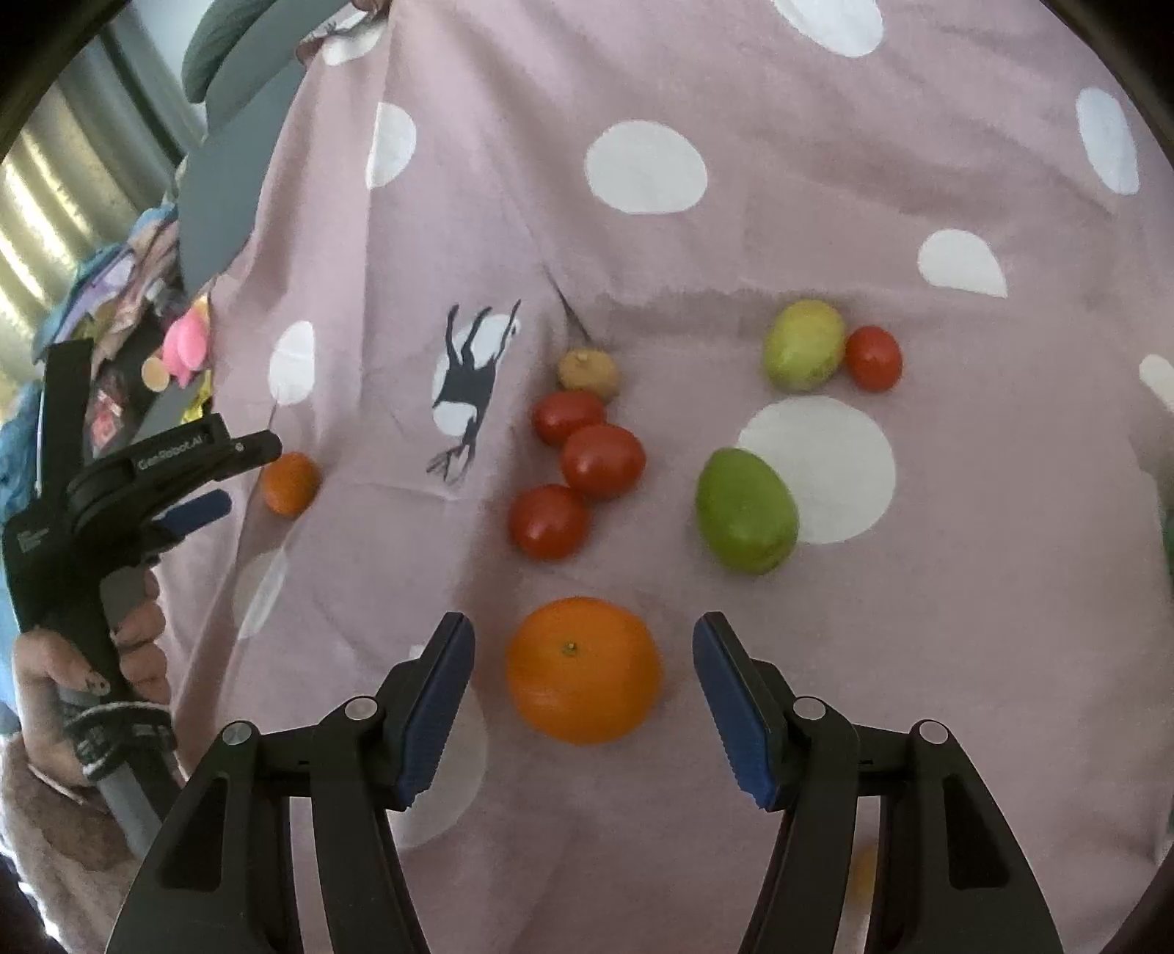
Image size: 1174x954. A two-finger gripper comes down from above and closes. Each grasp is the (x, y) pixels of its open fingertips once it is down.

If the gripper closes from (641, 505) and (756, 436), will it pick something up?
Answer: No

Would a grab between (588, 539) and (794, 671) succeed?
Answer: No

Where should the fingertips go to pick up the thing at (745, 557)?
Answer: [[679, 564], [800, 485]]

